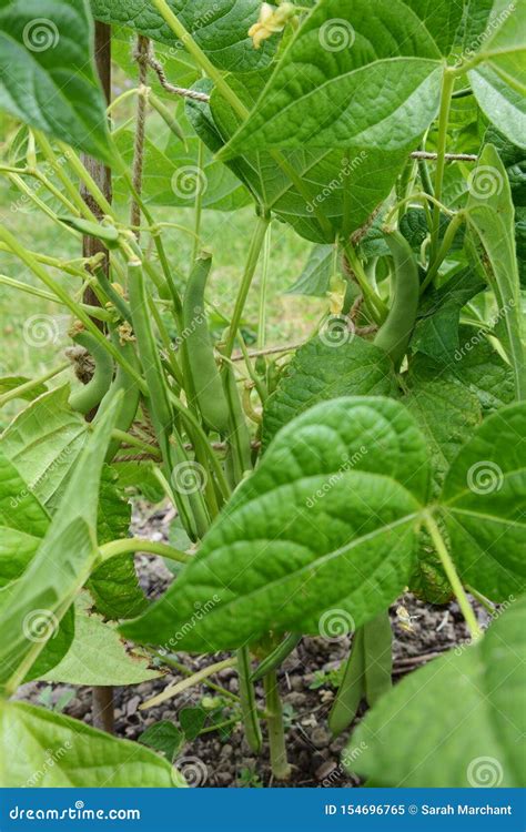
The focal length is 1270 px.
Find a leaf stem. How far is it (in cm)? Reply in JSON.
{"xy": [442, 153], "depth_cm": 57.2}
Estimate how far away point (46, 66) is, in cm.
43.8
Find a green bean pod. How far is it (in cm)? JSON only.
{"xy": [161, 403], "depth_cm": 59.1}
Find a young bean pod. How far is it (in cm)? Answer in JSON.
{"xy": [203, 351], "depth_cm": 61.3}
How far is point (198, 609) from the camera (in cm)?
43.5
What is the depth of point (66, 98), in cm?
42.9
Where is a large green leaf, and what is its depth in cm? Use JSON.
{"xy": [305, 533], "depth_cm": 45.5}
